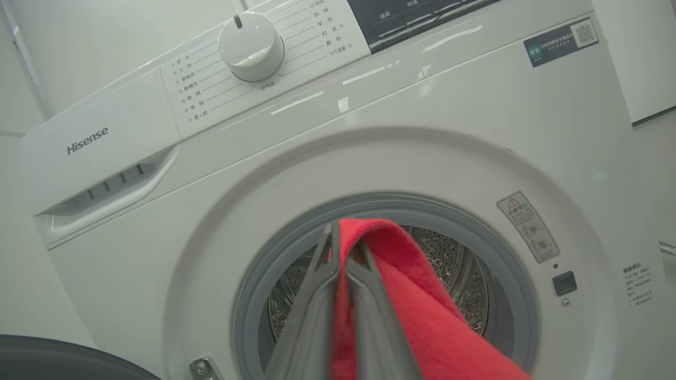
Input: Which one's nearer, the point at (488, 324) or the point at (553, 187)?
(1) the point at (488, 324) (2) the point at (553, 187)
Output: 2
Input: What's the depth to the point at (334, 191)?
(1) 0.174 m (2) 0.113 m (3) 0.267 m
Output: 3
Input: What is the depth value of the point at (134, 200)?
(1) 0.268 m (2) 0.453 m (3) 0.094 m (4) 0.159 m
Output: 1
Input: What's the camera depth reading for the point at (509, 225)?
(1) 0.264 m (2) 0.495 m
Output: 1
